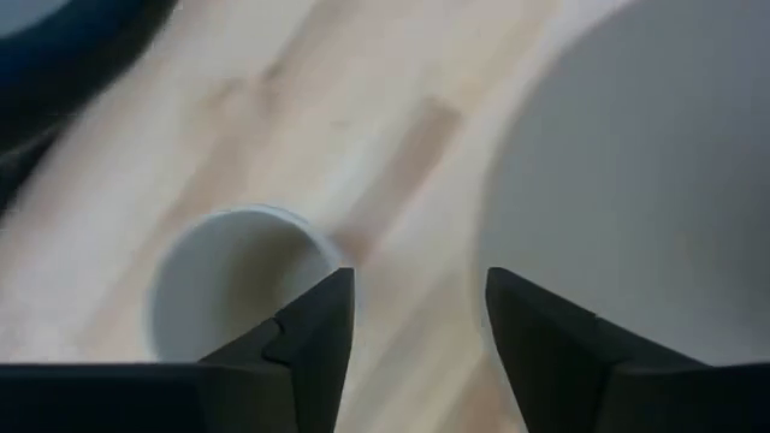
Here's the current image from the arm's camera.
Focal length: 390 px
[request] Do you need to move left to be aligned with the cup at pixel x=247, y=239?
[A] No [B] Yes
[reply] [B]
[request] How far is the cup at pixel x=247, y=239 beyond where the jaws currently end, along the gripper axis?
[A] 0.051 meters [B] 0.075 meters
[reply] [B]
